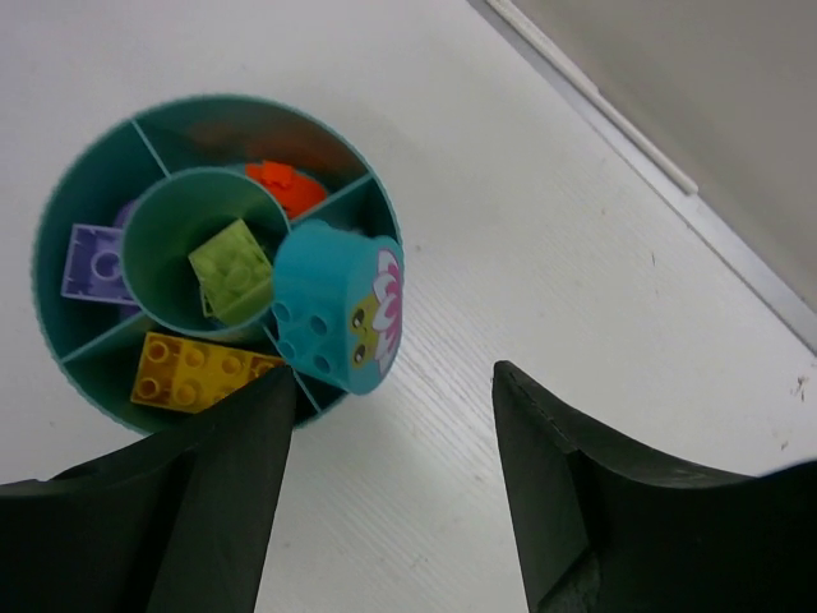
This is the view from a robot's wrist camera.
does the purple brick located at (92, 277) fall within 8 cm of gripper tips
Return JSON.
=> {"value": false}
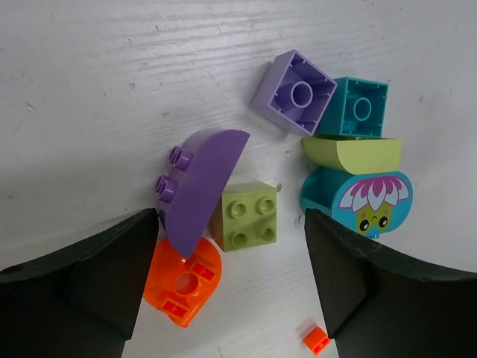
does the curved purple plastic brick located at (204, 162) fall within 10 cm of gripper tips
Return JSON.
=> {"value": true}
